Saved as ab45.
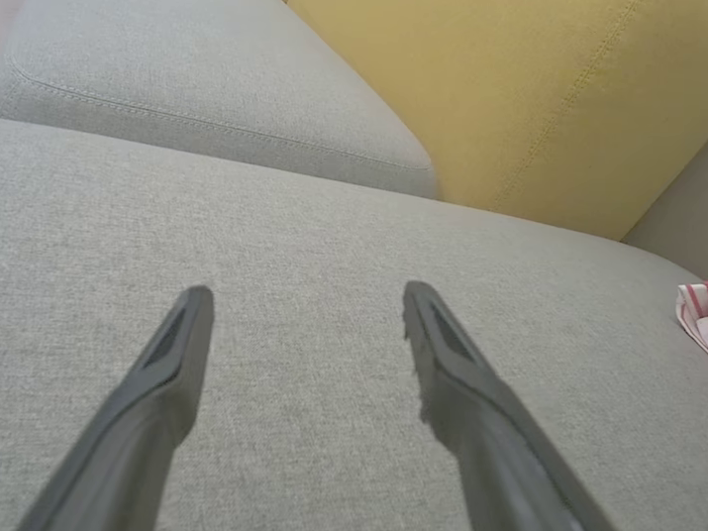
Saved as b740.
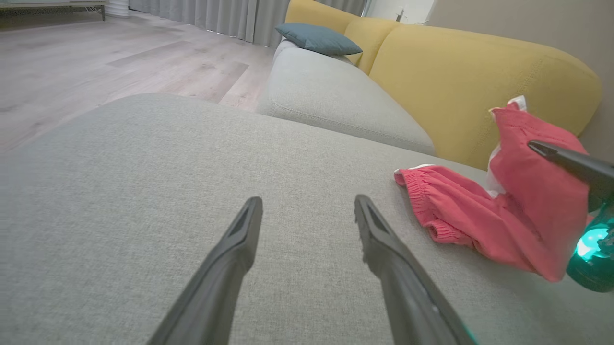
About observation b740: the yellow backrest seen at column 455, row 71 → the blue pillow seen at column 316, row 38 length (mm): 1047
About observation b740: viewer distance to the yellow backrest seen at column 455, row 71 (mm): 771
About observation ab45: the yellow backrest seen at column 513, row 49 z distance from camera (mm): 649
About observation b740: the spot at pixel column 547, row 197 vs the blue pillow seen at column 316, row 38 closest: spot at pixel column 547, row 197
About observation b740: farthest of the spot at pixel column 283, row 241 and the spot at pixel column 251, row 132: spot at pixel column 251, row 132
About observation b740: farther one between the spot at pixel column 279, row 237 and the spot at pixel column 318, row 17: spot at pixel column 318, row 17
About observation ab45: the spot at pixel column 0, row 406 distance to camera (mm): 140
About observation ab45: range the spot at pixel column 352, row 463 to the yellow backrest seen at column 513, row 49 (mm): 626
